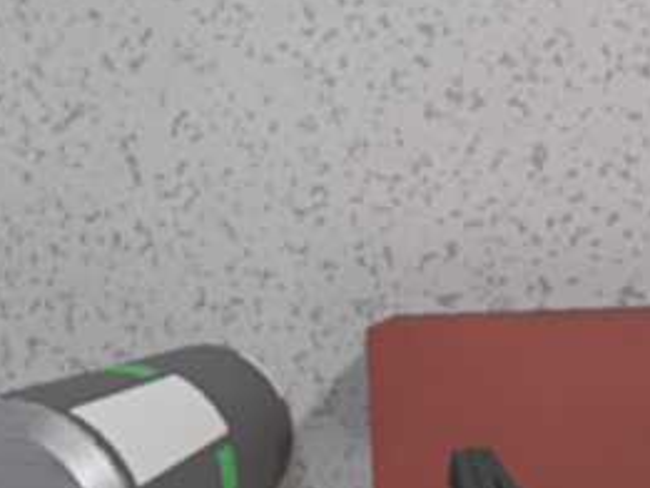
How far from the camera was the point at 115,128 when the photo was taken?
0.976 ft

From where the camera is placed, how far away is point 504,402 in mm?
210

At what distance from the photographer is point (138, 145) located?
29.6cm

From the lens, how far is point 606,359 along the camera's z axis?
207 mm

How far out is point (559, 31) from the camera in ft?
0.91

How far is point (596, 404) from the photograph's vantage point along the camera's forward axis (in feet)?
0.68
